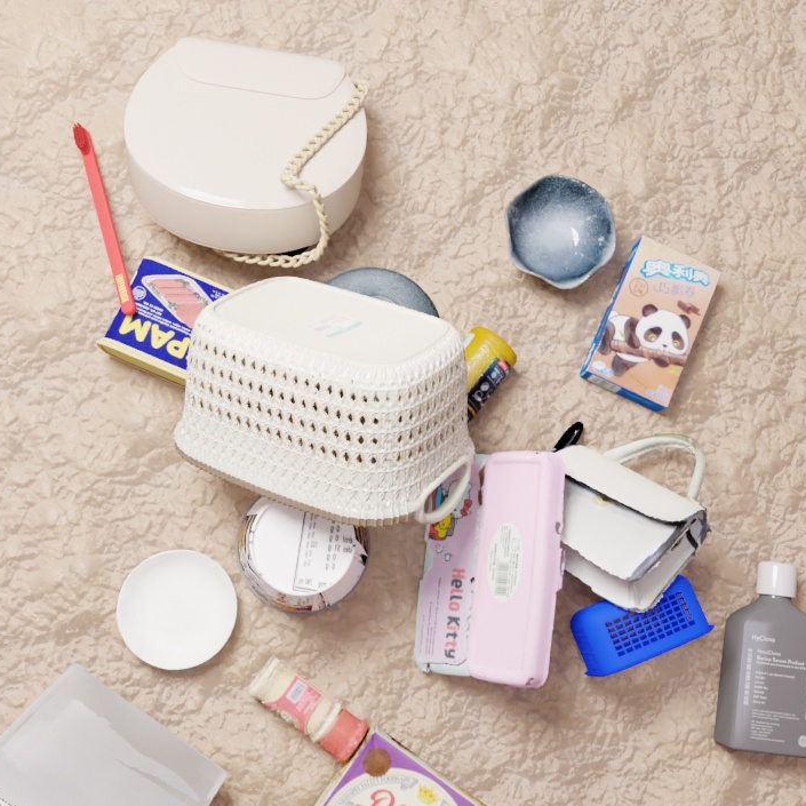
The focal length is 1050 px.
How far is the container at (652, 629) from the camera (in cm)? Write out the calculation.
Edge pixels: (578, 649), (699, 603)
Physical size across the line of sight ≈ 11.8 cm
Size in pixels = √((699 - 578)² + (649 - 603)²) = 129 px
Depth = focal length × physical size / size in pixels = 1050 × 11.8 / 129 = 96.0 cm
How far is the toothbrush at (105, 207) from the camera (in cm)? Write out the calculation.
Edge pixels: (78, 123), (130, 316)
Physical size across the line of sight ≈ 18.2 cm
Size in pixels = √((130 - 78)² + (316 - 123)²) = 200 px
Depth = focal length × physical size / size in pixels = 1050 × 18.2 / 200 = 95.5 cm
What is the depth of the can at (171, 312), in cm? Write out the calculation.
Edge pixels: (187, 271), (139, 369)
Physical size across the line of sight ≈ 9.9 cm
Size in pixels = √((187 - 139)² + (369 - 271)²) = 109 px
Depth = focal length × physical size / size in pixels = 1050 × 9.9 / 109 = 95.4 cm
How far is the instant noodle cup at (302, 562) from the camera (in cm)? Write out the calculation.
Edge pixels: (238, 537), (362, 575)
Physical size across the line of sight ≈ 11.3 cm
Size in pixels = √((362 - 238)² + (575 - 537)²) = 130 px
Depth = focal length × physical size / size in pixels = 1050 × 11.3 / 130 = 91.3 cm
